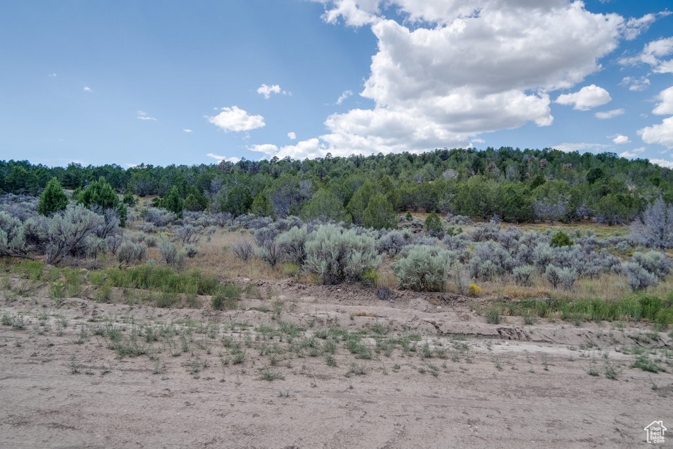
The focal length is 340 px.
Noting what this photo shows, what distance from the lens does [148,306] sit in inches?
277

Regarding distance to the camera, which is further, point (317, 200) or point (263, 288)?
point (317, 200)

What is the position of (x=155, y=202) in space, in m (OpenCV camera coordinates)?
(-21.01, -2.59, 39.41)

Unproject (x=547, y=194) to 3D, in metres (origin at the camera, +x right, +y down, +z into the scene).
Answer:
(28.13, -3.94, 45.22)

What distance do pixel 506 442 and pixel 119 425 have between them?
3490mm

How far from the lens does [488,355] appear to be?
17.2 feet

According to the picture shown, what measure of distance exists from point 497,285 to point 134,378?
9093 mm

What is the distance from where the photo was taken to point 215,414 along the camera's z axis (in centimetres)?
329

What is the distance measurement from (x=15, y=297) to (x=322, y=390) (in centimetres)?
705

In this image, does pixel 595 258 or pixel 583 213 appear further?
pixel 583 213

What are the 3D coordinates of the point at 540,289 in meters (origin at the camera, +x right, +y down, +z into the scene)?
(5.50, 1.75, 9.16)

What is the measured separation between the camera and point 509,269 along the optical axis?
11648mm

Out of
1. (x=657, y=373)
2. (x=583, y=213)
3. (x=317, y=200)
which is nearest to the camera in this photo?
(x=657, y=373)

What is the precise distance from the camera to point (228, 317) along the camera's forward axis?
6.50 m

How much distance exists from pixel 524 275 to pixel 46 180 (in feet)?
226

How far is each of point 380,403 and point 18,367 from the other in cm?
429

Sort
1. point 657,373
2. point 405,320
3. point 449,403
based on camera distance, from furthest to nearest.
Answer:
point 405,320, point 657,373, point 449,403

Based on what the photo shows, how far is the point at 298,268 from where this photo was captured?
1049cm

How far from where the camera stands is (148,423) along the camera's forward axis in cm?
312

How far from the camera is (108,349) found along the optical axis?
4668 mm

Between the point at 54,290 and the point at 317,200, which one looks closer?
the point at 54,290

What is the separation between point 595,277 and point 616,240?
15.6 meters

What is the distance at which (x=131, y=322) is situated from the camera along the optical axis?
5.89m
